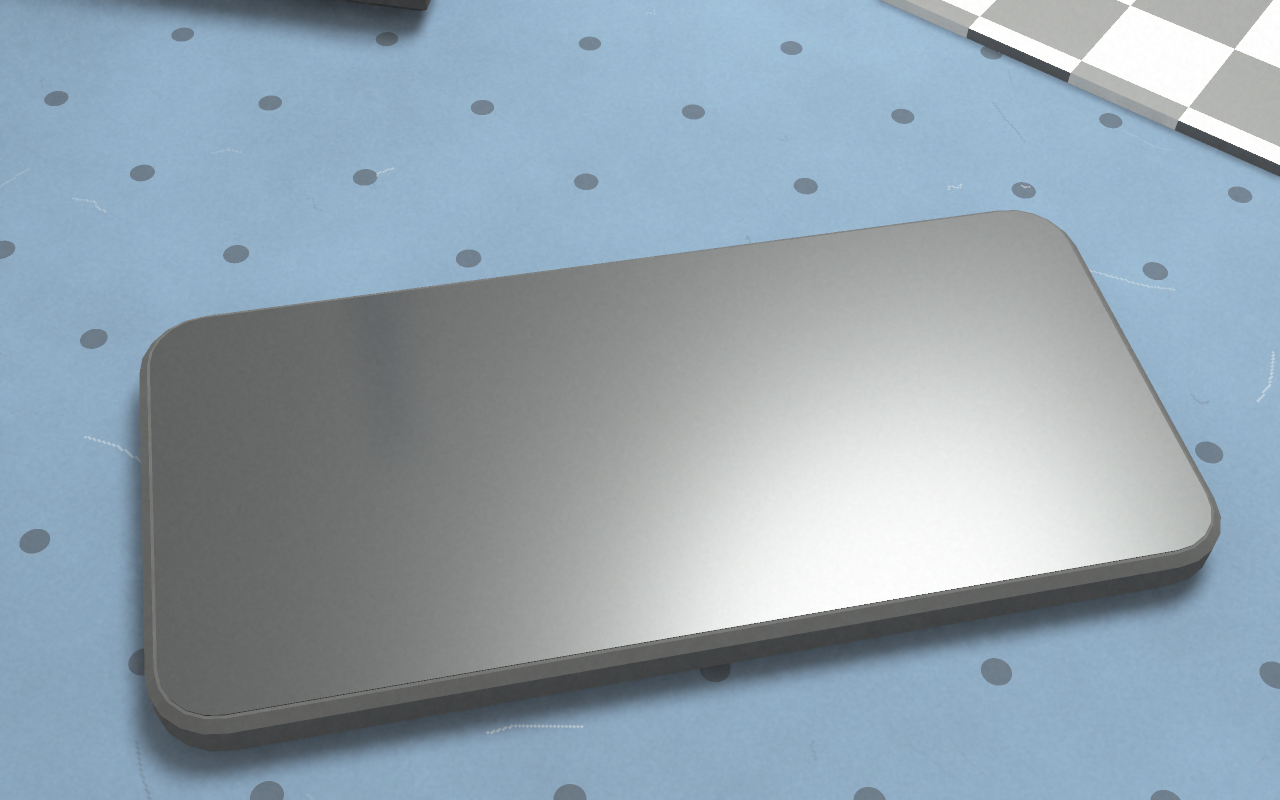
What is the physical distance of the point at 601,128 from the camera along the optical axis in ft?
0.992

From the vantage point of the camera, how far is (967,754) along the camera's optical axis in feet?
0.722

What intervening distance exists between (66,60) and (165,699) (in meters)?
0.154

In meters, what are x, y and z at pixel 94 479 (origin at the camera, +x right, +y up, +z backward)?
(-0.086, -0.013, -0.246)

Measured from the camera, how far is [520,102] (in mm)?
306

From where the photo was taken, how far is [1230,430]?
25.9 centimetres

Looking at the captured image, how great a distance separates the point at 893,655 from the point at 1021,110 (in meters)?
0.130

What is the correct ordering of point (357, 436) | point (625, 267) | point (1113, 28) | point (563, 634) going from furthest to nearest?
point (1113, 28) → point (625, 267) → point (357, 436) → point (563, 634)

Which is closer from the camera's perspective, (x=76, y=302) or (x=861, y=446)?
(x=861, y=446)

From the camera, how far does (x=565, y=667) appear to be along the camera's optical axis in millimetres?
219

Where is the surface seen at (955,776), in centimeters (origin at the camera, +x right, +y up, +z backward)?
(4.4, -5.3, -21.8)

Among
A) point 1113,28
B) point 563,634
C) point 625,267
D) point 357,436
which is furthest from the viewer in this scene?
point 1113,28

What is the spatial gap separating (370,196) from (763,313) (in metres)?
0.079

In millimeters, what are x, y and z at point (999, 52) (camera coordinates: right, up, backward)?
(74, 71, -321)

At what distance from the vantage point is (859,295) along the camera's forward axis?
265mm

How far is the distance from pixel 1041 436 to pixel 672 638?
0.070 metres

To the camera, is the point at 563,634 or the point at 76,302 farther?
the point at 76,302

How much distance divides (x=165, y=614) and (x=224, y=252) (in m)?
0.081

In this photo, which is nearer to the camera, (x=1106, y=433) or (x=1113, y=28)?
(x=1106, y=433)

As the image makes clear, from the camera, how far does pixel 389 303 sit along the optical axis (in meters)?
0.260

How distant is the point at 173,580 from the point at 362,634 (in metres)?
0.029

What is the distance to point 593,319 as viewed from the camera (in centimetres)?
25.9

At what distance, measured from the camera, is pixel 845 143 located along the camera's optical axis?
0.990 ft
